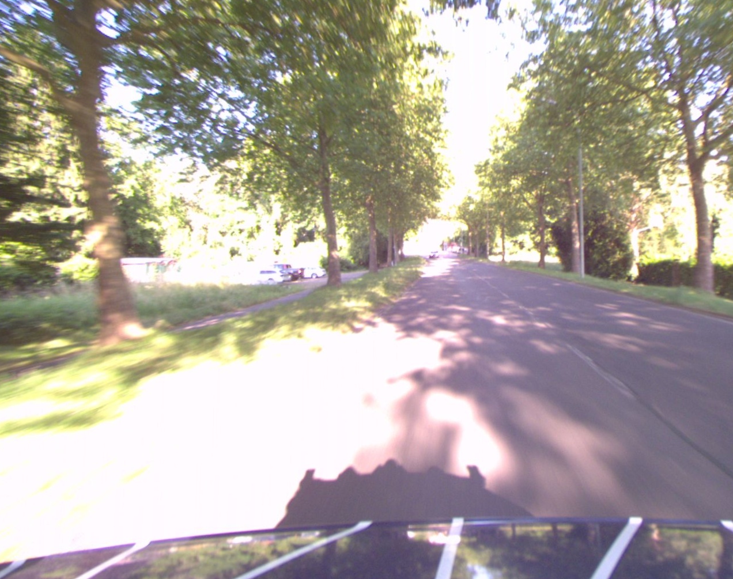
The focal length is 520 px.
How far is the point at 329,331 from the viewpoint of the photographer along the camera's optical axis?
36.0 feet

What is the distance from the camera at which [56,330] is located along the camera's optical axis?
64.6 ft

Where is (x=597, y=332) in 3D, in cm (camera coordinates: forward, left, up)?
(980, -464, -86)

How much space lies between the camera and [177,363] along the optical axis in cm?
858

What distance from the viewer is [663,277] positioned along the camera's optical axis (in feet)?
107

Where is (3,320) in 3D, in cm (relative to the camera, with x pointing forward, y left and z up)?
(1984, 1152, -91)

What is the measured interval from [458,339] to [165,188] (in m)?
55.4

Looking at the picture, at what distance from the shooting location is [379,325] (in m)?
12.9

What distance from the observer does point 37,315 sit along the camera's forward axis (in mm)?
20949

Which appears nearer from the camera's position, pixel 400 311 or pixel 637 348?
pixel 637 348

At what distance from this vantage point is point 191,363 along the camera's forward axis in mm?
8551

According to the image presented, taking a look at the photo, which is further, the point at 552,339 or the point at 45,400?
the point at 552,339

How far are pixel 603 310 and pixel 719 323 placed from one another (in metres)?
3.41

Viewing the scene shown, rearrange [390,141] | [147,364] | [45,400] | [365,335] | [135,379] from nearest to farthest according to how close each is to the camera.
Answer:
[45,400]
[135,379]
[147,364]
[365,335]
[390,141]

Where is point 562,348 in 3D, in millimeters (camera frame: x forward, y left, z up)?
(8492, -3377, -1001)

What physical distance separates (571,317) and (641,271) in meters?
29.3

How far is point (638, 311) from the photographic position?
41.2 feet

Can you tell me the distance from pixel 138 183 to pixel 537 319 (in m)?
51.8

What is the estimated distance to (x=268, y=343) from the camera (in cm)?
941

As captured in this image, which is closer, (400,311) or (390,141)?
(400,311)

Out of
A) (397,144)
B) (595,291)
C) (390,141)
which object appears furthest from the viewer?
(397,144)

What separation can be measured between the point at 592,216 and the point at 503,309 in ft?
104

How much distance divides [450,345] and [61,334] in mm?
15330
